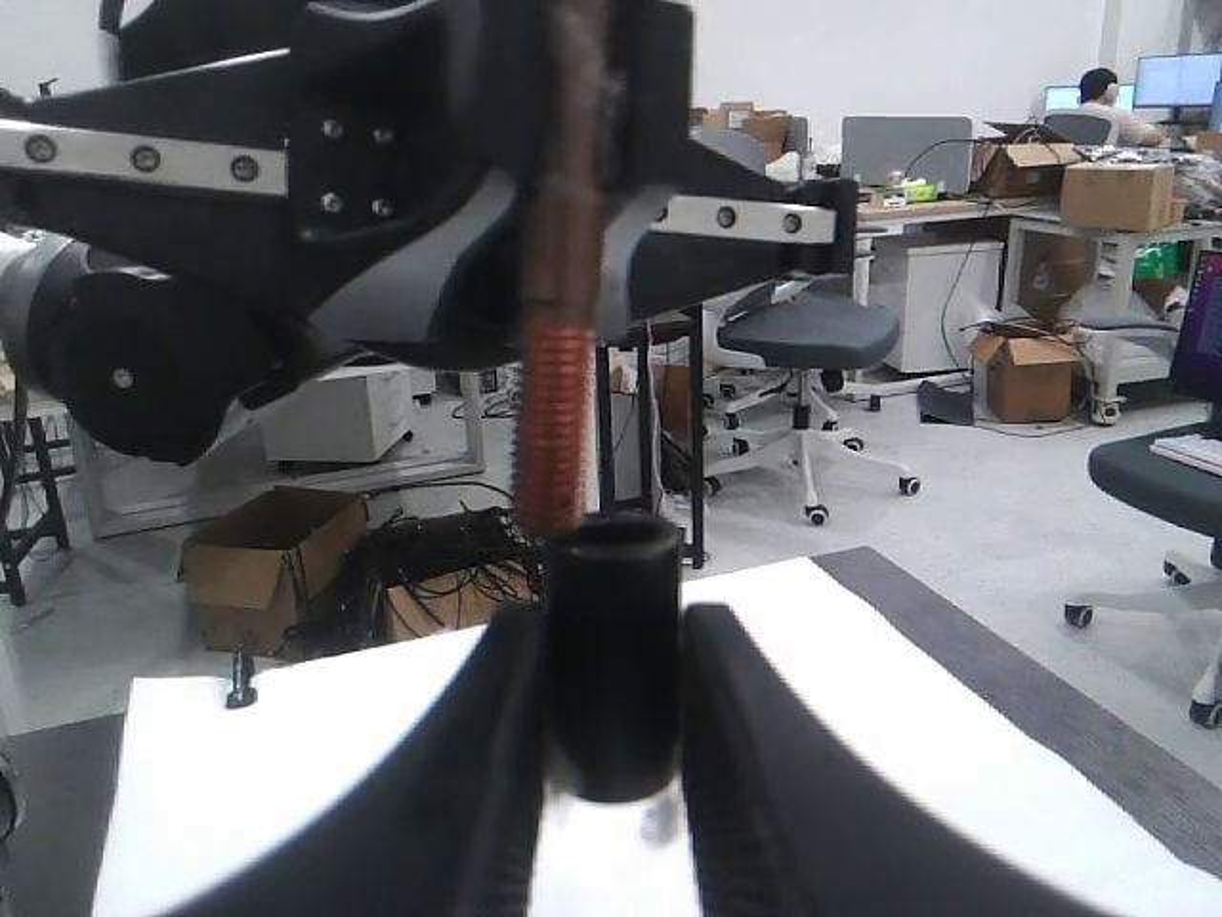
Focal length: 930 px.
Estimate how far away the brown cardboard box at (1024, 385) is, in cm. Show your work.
Real size ≈ 29.6 cm
Opposite edges: (1024, 423), (1026, 337)
Apparent size = √((1026 - 1024)² + (423 - 337)²) = 86 px
Depth = focal length × real size / apparent size = 930 × 29.6 / 86 = 320.1 cm
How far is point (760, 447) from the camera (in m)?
2.949
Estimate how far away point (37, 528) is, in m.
2.636
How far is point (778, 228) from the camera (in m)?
0.194
